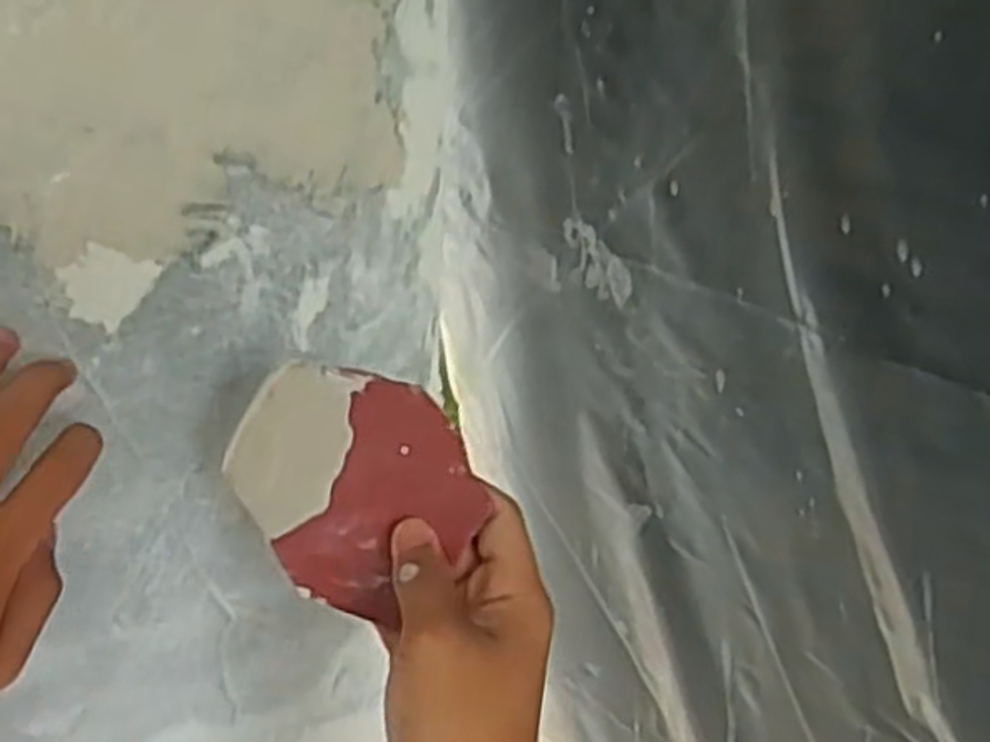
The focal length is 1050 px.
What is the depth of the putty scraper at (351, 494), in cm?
41.7
